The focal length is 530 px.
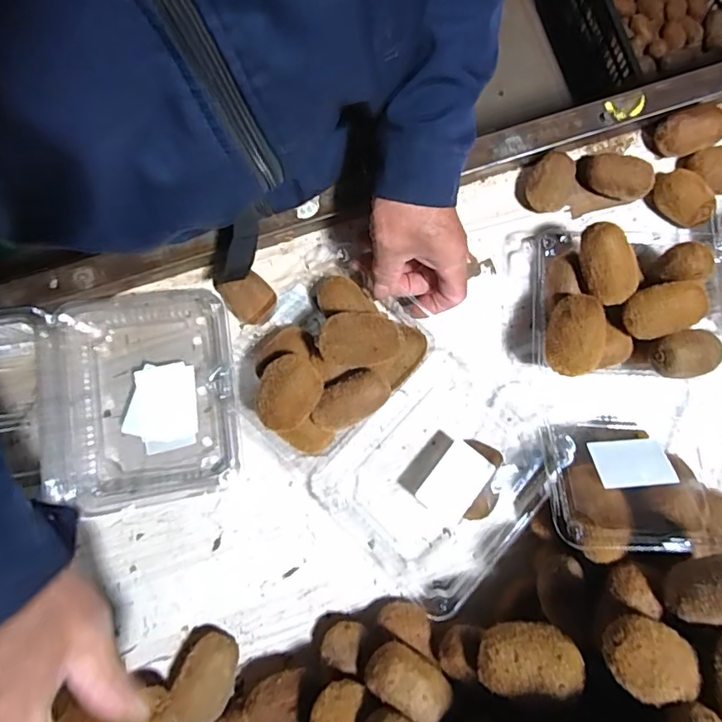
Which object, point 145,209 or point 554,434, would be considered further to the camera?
point 554,434

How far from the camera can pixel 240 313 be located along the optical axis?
1.532 feet

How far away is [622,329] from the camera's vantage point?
411 mm

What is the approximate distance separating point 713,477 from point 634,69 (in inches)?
33.82

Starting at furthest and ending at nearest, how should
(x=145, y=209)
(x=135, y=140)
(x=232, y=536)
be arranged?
(x=232, y=536), (x=145, y=209), (x=135, y=140)

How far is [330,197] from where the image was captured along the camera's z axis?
0.45 metres

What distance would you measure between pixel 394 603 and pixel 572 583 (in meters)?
0.15

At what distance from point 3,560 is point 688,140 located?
0.58m

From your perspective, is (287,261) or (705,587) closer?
(705,587)

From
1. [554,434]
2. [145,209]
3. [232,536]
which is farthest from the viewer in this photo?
[232,536]

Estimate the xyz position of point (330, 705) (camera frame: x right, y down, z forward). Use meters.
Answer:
(-0.018, 0.239, 0.406)

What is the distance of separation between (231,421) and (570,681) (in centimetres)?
32.0

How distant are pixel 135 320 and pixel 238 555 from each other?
0.22 m

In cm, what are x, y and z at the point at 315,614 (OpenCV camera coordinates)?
(-3.4, 21.0, 47.9)

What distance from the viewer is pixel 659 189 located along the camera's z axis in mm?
428

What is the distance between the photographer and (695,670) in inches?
12.42

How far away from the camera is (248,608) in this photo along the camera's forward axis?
483mm

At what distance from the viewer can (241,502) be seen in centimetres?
48.6

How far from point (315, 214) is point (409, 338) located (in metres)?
0.14

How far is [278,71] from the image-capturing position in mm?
234

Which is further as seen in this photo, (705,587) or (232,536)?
(232,536)

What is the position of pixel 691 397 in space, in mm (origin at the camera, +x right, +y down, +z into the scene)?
(294, 32, 443)

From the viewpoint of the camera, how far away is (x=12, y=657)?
1.079ft
